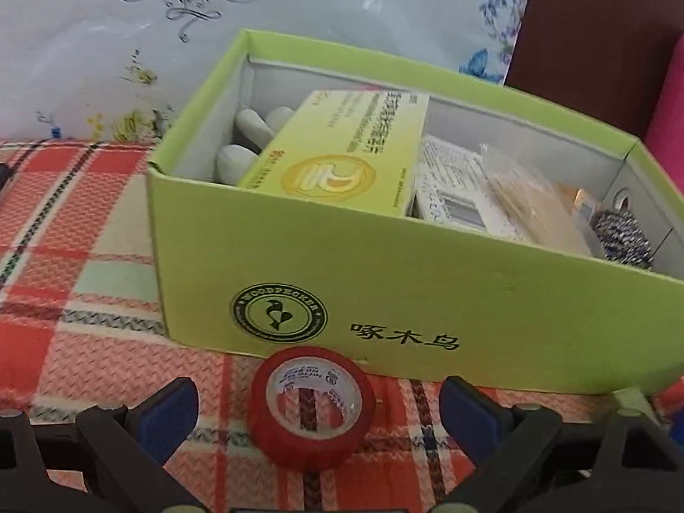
### Someone sees this photo reflected in a mirror. Which half, left or right, should they look at to find the plaid bedcover located at (x=51, y=328)?
Right

### Is the plaid bedcover located at (x=51, y=328) closer to the image's left edge than to its right edge?
Yes

